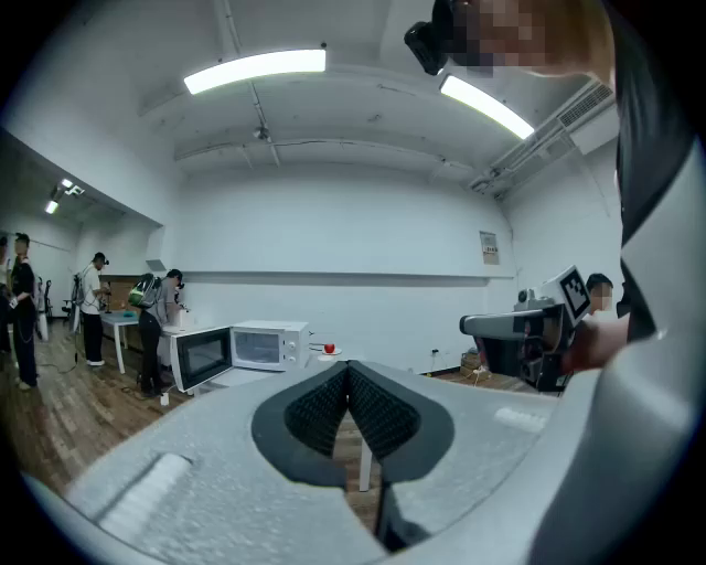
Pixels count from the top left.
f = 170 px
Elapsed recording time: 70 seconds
Query: Tell me if pixel x=381, y=345 is nearer to the camera than 5 meters. (yes/no)
Result: Yes.
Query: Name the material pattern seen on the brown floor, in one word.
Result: Wood
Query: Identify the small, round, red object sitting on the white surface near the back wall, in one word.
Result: Apple
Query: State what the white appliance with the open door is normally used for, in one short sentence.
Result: It is used for heating food.
Query: I'd like the distance from the camera to the microwave at x=267, y=344. Report lengths in m. Leave out the unit.
Result: 0.89
Query: How far does pixel x=478, y=157 lie from the point of view of this shot (m)? Leave out the unit.
Result: 1.94
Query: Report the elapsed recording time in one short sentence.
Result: The elapsed recording time is 70 seconds.
